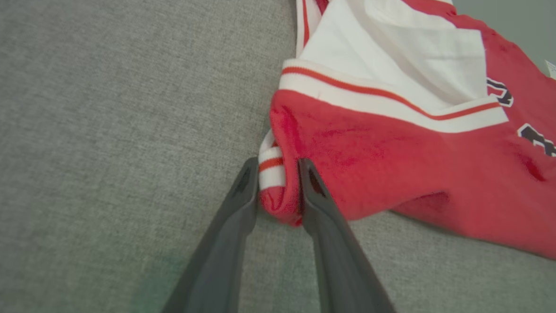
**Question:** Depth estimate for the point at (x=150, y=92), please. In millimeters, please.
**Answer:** 99 millimeters

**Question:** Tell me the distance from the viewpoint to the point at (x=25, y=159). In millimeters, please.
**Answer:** 77 millimeters

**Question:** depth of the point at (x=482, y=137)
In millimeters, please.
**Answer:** 149 millimeters

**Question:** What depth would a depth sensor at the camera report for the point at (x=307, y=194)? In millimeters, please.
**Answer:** 80 millimeters

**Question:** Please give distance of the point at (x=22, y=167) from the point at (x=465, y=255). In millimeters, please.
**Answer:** 210 millimeters

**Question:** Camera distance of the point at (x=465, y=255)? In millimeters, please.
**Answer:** 127 millimeters

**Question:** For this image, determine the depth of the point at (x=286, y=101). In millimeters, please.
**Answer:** 103 millimeters

